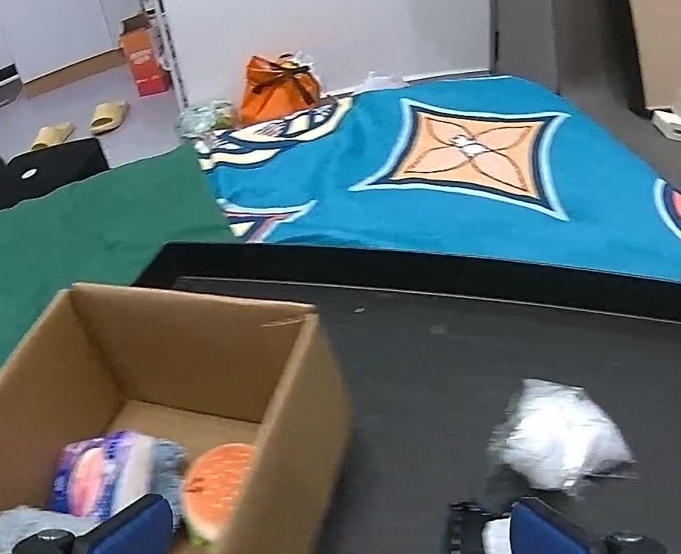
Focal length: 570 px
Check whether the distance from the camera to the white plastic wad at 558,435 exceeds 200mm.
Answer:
yes
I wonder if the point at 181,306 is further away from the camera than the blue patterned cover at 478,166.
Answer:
no
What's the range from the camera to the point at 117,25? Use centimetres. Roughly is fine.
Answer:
The camera is 232cm from the point at 117,25.
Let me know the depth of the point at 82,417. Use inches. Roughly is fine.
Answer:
Depth: 12in.
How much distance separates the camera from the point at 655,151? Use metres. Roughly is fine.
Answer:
Depth: 0.59m.
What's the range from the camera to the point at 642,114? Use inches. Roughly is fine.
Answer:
26in or so.
